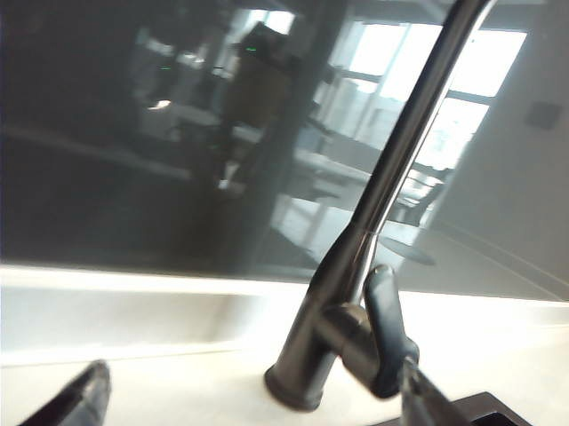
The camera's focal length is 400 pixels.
**depth check: the spot at pixel column 313, row 83 beyond the faucet lever near column 387, row 337? Reply YES or NO.**
YES

**Could you estimate how far the spot at pixel column 300, row 44 is from the camera, in inches? Digits only.**
12

**Which one is more in the foreground, the spot at pixel column 60, row 153 or the spot at pixel column 277, row 16?**
spot at pixel column 60, row 153

**Which is further off, the spot at pixel column 207, row 149 or the spot at pixel column 464, row 191?**
spot at pixel column 464, row 191

**How far does the camera sit from the spot at pixel column 14, row 269, in inches? Digits only.**
10

**Measure the straight-line distance from the spot at pixel column 464, row 191 to the faucet lever near column 387, row 337. (Unit: inches) Digits only.**
14

